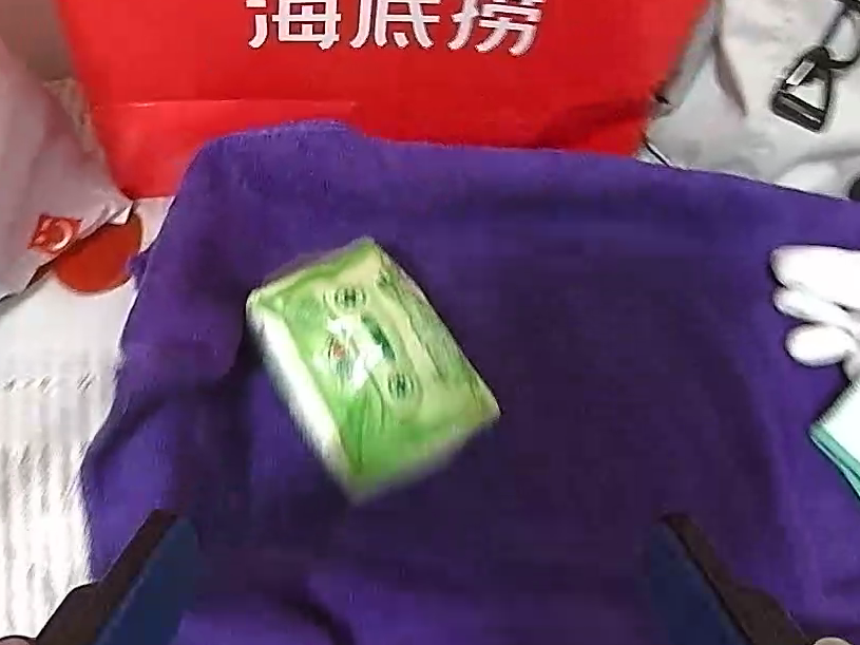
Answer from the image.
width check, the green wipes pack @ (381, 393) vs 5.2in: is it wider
no

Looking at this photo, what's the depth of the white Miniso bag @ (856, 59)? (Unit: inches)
8.8in

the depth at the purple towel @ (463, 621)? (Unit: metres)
0.186m

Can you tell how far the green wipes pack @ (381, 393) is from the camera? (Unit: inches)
7.6in

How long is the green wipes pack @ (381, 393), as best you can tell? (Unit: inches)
3.1in

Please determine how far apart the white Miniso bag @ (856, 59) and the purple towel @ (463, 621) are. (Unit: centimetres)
28.4cm

